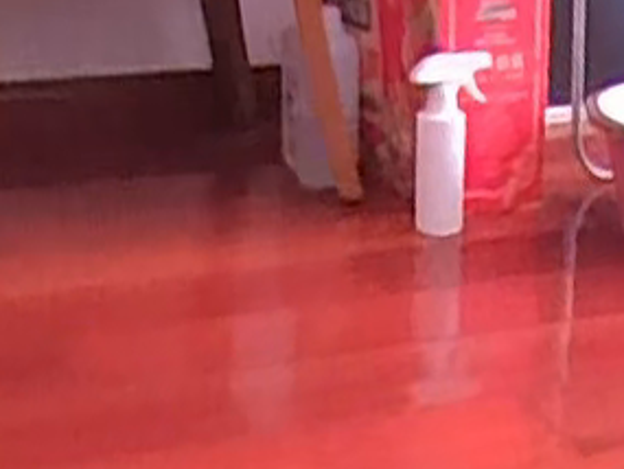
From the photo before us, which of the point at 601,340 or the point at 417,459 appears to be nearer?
the point at 417,459

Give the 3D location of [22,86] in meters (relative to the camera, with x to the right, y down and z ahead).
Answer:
(-0.394, -0.203, 2.047)

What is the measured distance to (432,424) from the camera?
3.686 feet

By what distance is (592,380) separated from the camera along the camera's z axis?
1200mm

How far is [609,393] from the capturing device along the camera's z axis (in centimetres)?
117.1

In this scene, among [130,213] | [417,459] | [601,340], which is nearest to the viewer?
[417,459]

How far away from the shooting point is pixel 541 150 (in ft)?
5.52

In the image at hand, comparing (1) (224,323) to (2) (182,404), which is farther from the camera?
(1) (224,323)

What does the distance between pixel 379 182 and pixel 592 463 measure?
702mm

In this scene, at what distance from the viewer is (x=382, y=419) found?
3.752 ft

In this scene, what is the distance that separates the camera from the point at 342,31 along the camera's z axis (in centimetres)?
170.8

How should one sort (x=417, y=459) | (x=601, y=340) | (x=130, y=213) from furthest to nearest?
(x=130, y=213) > (x=601, y=340) > (x=417, y=459)

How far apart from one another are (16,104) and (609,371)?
1.12 meters

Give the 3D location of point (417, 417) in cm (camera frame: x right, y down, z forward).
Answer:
(8.1, 14.0, 113.9)

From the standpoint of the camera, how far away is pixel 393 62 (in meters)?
1.70

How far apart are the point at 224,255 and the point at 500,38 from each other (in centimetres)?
38.7

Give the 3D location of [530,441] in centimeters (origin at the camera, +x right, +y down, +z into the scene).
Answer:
(16.2, 15.3, 109.1)

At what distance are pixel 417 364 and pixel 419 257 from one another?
0.870ft

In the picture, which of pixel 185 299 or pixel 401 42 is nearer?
pixel 185 299

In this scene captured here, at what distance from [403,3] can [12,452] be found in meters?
0.71

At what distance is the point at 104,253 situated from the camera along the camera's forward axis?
1.49 metres

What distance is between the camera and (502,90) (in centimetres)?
161.3

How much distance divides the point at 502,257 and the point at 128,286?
0.41 m
